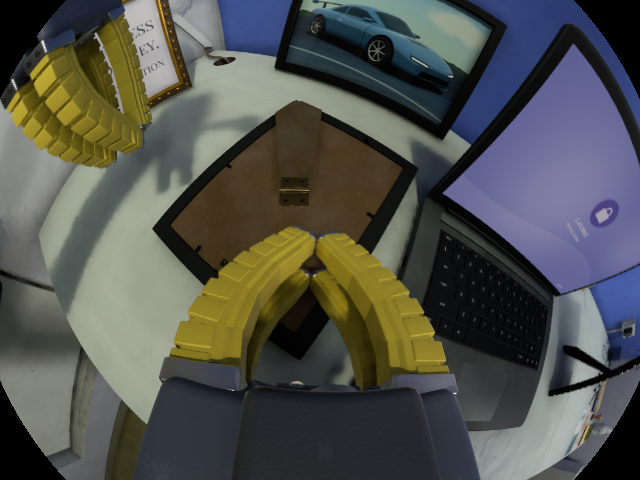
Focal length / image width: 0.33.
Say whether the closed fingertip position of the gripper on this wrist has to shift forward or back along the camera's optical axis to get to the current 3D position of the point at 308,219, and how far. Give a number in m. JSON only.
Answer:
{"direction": "forward", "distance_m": 0.045}

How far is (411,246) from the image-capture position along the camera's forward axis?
193 millimetres

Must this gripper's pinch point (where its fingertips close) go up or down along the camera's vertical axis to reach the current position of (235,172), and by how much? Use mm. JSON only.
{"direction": "up", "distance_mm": 83}

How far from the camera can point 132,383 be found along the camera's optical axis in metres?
0.122

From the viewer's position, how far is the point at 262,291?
0.085 meters

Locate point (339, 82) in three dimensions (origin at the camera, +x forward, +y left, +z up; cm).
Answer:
(28.2, -3.3, 26.3)

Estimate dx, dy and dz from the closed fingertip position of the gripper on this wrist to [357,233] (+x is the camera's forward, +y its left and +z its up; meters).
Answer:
(0.046, -0.040, 0.019)

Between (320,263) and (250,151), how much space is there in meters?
0.145

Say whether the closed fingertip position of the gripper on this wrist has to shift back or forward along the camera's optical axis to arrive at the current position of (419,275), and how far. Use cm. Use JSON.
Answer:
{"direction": "forward", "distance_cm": 3.6}

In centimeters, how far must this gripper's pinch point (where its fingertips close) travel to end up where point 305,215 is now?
5.9

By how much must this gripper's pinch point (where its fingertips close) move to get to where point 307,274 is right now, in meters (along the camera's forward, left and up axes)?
(-0.002, 0.003, -0.011)

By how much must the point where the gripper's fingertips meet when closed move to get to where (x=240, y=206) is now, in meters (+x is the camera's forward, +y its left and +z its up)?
(0.041, 0.070, 0.045)

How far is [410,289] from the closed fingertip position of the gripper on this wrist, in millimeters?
98

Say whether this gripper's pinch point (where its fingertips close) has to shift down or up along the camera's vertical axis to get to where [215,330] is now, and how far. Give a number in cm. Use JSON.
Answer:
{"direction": "down", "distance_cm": 1.7}

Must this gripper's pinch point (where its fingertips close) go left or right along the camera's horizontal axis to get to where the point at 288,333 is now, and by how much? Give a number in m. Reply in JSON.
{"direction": "left", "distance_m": 0.020}

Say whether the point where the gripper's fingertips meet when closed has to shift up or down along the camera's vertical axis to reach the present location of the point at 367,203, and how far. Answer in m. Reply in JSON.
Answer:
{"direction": "up", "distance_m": 0.050}

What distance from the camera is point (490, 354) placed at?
162mm

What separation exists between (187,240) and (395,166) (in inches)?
9.33

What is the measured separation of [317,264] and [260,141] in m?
0.154

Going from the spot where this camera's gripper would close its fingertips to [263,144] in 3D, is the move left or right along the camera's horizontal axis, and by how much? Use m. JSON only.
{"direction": "left", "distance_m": 0.059}
